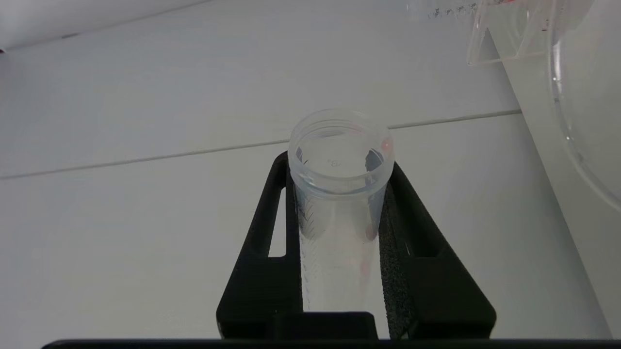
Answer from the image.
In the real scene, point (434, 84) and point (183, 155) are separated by 364 mm, point to point.
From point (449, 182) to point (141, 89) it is 509 mm.
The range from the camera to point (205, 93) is 500 mm.
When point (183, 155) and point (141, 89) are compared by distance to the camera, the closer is point (183, 155).
